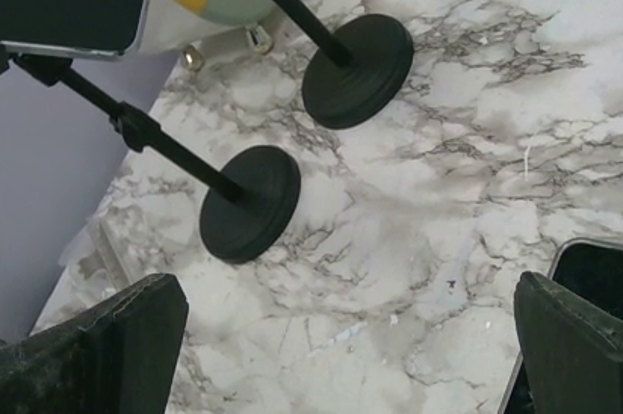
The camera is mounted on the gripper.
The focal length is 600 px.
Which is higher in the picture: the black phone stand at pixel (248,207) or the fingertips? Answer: The black phone stand at pixel (248,207).
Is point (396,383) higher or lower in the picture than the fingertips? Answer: Lower.
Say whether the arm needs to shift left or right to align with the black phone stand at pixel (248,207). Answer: Left.
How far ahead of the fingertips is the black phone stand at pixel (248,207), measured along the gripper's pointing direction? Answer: 0.250 m.
